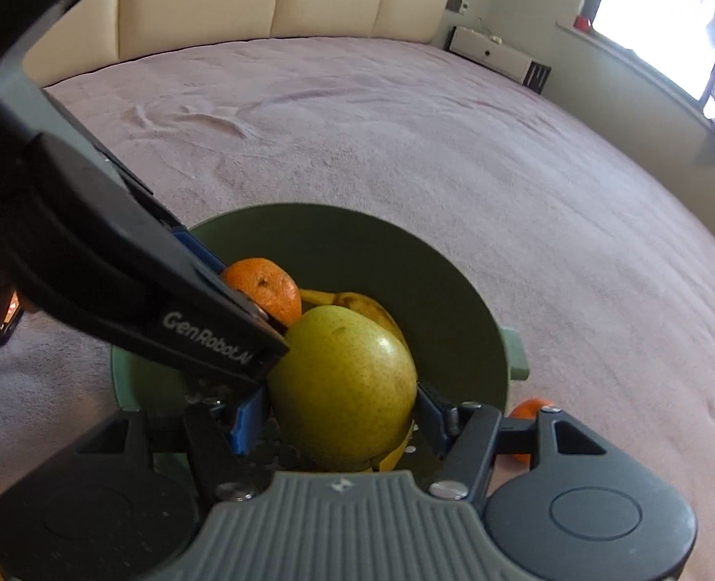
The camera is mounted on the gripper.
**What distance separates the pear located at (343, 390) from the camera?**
about 4.5 in

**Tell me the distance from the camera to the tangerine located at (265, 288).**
about 6.8 in

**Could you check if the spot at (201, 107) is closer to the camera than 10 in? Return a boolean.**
false

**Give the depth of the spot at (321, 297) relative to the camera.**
about 9.7 in

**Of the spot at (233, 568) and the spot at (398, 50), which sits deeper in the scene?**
the spot at (398, 50)

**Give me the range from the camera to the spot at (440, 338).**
about 8.7 in

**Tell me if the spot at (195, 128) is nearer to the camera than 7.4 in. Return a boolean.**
false

